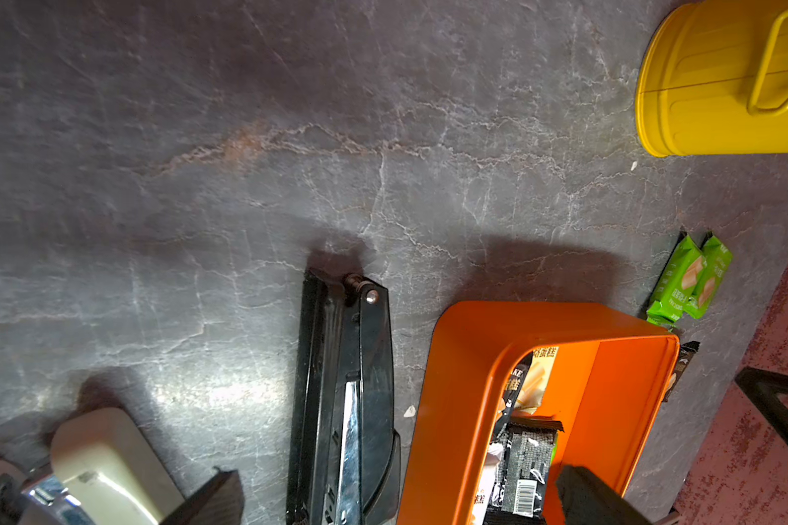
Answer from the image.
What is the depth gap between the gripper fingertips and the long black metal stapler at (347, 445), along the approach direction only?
approx. 6.0 cm
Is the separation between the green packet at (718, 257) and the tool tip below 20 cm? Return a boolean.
false
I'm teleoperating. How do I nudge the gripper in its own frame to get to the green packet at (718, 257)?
32.1 cm to the right, 3.2 cm down, 25.6 cm forward
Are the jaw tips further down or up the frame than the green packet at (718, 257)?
down
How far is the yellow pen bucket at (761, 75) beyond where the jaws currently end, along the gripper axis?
approx. 14.3 cm
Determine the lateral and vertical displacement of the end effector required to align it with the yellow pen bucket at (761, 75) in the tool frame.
18.9 cm to the right, 10.5 cm up
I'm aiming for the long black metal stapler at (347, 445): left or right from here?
left
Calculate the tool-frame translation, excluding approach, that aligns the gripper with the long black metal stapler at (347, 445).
2.8 cm to the left, 5.6 cm down
